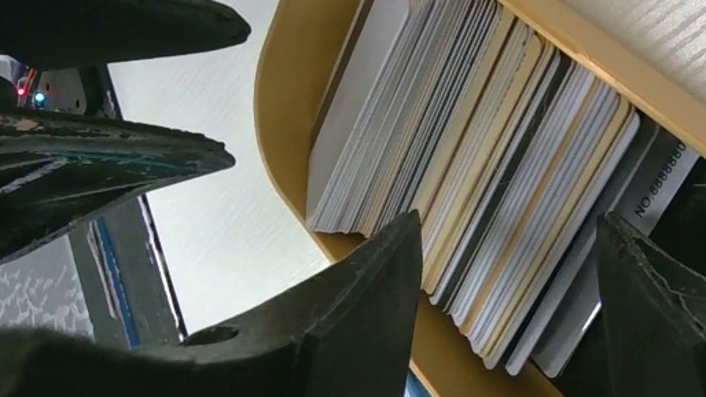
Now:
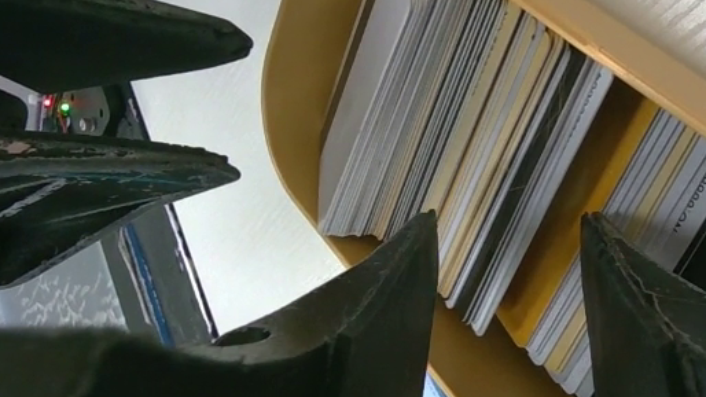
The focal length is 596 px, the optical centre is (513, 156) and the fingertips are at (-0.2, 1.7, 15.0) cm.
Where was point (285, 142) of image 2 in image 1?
[274, 137]
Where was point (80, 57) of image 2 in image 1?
[84, 35]
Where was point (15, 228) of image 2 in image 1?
[6, 208]
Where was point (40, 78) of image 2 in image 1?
[40, 56]
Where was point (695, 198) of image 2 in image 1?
[651, 195]
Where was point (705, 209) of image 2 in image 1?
[662, 206]
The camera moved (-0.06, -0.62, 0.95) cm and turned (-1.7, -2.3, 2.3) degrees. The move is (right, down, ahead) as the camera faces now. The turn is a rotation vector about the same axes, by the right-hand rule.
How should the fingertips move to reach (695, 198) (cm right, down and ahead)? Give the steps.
Same point in image 1: (651, 195)
Lens distortion: small
Without the rotation = (651, 195) rotated by (1.7, 2.3, -2.3) degrees = (677, 171)
Parallax in y = 171 − 198 = -27 px
Pixels from centre = 171 − 156 = 15 px
Depth = (focal length × move down − pixels from centre × move ahead) / parallax = (596 × (-0.62) − 15 × 0.95) / (-27) = (-369.52 − 14.25) / (-27) = -383.77 / (-27) = 14.2 cm
Right of the camera = (x − centre x) × depth / focal length = (695 − 513) × 14.2 / 596 = 4.3 cm
Down from the camera = (y − centre y) × depth / focal length = (198 − 156) × 14.2 / 596 = 1.0 cm
From the fingertips = (right, down, depth) − fingertips = (4.3, 1.0, 14.2) − (-0.2, 1.7, 15.0) = (4.5, -0.7, -0.8) cm
Between the fingers? maybe
